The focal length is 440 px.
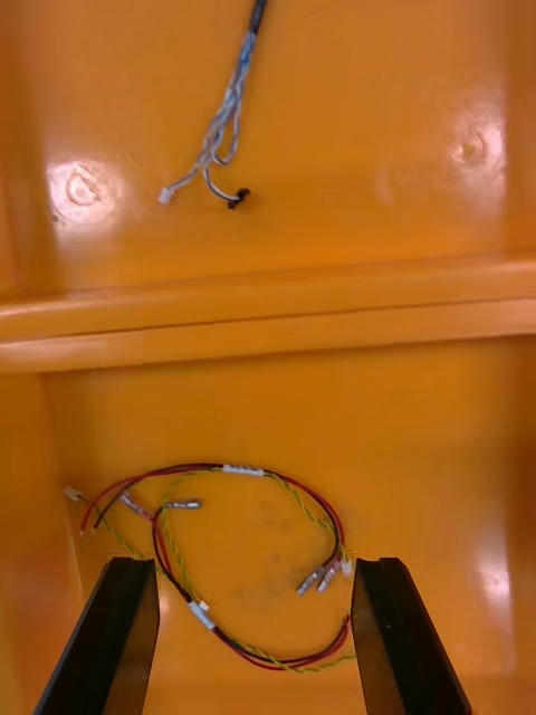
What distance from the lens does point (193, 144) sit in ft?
0.770

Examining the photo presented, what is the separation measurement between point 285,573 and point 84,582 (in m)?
0.131

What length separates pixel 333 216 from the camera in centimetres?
23.7

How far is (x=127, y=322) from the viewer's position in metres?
0.190

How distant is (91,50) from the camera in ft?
0.755

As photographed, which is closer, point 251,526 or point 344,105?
point 344,105

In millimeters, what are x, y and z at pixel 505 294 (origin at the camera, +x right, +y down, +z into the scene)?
(101, -26, 178)

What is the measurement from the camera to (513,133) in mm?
226

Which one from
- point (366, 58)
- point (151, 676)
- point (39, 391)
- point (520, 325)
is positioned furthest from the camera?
point (151, 676)

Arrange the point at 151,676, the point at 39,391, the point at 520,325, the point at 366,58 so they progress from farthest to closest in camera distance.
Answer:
the point at 151,676 → the point at 39,391 → the point at 366,58 → the point at 520,325

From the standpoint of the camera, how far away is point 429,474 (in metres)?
0.258

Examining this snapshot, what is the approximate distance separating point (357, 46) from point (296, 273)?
121 mm

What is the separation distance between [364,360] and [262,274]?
0.075m

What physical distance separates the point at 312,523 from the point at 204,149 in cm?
22.2

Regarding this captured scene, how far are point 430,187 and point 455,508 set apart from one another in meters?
0.185

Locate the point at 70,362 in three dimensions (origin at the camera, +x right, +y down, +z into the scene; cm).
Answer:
(-8.2, 0.2, 19.3)

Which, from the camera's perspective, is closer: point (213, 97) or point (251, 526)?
point (213, 97)

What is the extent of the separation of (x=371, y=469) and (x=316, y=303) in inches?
4.89

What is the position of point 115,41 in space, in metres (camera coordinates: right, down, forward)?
(-0.075, -0.165, 0.229)

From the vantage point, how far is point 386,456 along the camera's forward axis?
0.844 ft

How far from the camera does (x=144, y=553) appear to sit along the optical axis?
27.6 centimetres

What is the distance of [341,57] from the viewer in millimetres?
224

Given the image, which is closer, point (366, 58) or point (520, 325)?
point (520, 325)
